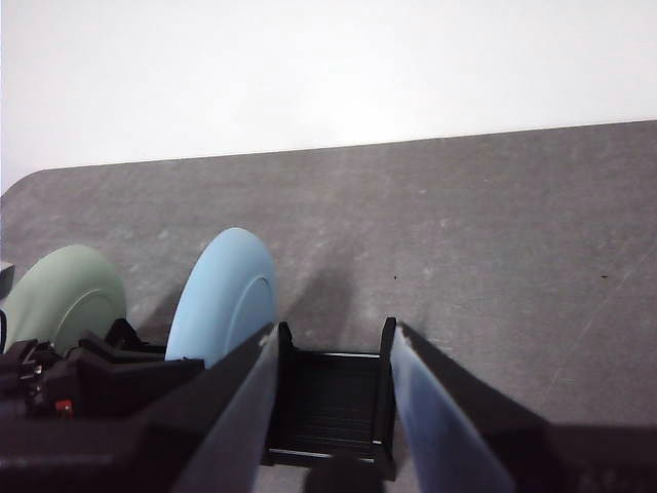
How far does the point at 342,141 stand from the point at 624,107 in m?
0.422

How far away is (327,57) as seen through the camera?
692 mm

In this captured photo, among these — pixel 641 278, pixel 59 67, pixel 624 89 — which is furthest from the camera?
pixel 59 67

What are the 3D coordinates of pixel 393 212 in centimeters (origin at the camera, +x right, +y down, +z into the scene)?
(7.9, -4.6, 64.5)

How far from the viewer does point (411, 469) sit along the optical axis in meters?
0.412

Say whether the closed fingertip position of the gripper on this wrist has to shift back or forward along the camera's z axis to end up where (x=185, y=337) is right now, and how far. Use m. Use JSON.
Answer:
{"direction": "forward", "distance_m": 0.189}

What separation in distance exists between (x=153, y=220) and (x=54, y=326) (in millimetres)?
363

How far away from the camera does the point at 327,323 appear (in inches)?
21.21

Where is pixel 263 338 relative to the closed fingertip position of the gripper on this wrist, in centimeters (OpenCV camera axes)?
(-1.8, -0.2, -1.7)

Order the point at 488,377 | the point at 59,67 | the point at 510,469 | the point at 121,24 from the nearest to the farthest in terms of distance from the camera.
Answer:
the point at 510,469 → the point at 488,377 → the point at 121,24 → the point at 59,67

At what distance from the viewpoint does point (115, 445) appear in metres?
0.054

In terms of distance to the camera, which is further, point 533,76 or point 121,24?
point 121,24

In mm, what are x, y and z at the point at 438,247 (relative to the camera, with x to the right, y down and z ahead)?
(129, 2, 583)

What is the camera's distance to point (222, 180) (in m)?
0.790

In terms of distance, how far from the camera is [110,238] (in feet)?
2.421

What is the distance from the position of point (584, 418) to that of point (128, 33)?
0.784 metres

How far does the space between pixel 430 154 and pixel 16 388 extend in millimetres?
599

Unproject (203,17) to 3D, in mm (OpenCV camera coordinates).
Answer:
(-195, -334, 683)

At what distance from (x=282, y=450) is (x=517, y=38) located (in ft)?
1.932

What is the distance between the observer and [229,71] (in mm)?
735

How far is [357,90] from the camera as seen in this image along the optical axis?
2.364 feet

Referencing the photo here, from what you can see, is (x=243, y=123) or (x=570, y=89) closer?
(x=570, y=89)

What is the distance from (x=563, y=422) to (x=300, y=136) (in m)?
0.578

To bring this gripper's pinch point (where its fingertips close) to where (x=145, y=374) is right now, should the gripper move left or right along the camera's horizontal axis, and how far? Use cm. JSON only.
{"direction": "left", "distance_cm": 12.3}

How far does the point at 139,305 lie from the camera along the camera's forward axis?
0.623m

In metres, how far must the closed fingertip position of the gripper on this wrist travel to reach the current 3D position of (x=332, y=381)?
0.363

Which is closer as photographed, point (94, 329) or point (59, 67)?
point (94, 329)
